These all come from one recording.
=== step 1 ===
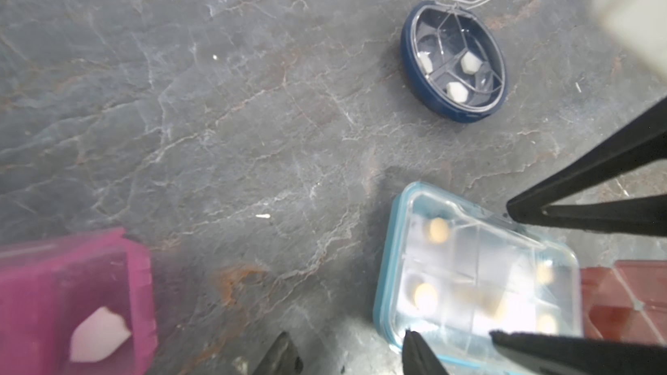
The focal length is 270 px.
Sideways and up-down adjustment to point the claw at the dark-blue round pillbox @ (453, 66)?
6.6 cm right / 7.4 cm up

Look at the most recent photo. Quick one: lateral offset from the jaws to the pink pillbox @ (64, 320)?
8.8 cm left

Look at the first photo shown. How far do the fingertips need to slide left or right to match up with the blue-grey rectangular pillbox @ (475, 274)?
6.5 cm right

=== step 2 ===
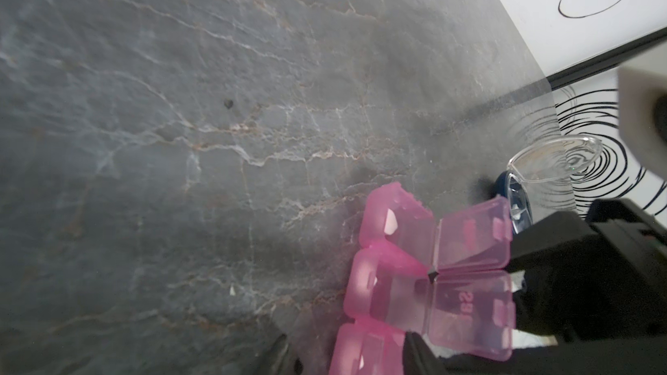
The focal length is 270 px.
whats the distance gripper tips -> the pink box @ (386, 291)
2.5 cm

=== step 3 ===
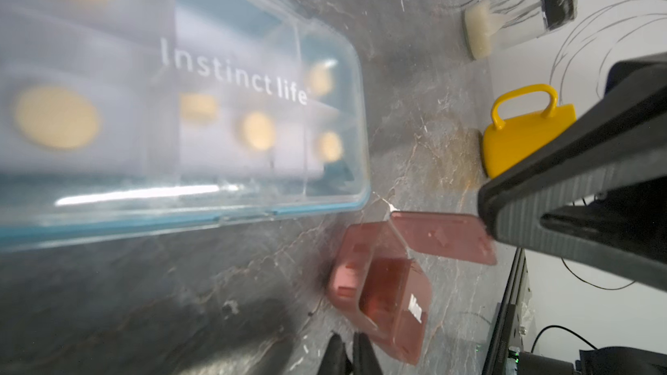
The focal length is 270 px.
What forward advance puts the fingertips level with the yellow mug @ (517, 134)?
25.7 cm

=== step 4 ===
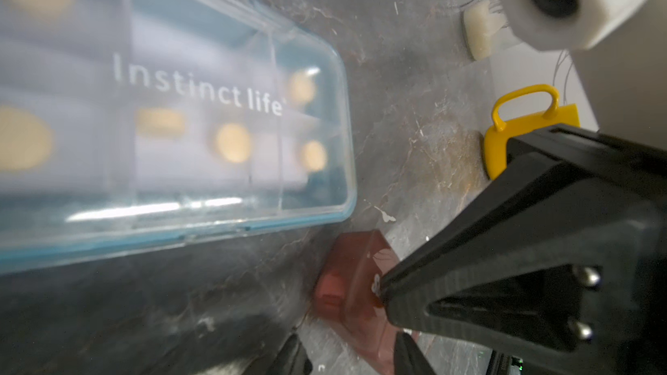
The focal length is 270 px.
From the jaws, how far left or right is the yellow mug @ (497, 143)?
18.4 cm right

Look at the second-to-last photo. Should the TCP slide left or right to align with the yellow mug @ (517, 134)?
right

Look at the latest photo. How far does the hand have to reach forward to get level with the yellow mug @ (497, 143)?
25.9 cm

